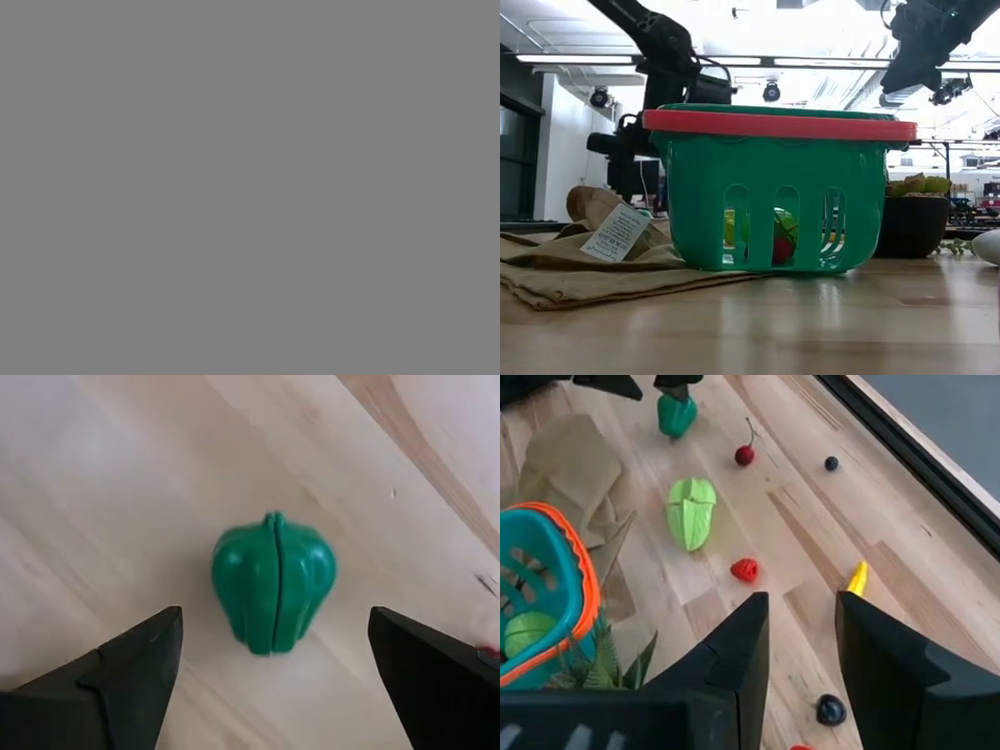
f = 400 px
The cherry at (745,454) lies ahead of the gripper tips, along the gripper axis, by 14.4 in.
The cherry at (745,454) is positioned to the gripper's left.
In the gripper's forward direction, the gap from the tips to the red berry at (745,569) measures 9.9 in.
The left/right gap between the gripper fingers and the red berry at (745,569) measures 1.3 in left.
